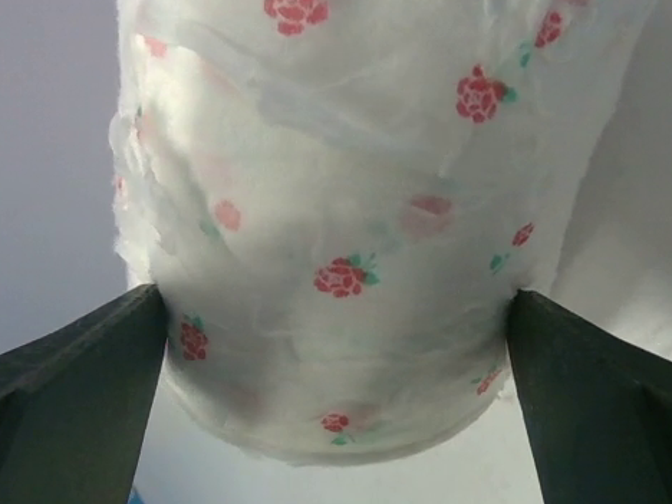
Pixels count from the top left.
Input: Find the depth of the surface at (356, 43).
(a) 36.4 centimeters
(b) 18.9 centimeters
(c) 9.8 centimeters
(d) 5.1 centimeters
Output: c
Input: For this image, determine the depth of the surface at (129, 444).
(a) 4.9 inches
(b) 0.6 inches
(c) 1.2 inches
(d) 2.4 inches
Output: a
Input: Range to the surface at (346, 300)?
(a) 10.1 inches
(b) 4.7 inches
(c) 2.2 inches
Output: b
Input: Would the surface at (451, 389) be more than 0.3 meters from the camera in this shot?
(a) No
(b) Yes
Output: a
